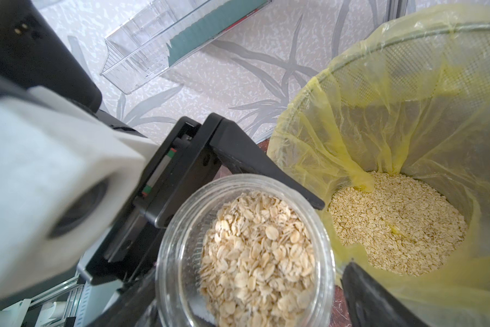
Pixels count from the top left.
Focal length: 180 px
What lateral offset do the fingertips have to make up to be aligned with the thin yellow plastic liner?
Right 219 millimeters
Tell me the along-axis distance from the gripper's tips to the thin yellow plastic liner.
~204 millimeters
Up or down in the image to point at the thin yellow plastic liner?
Up
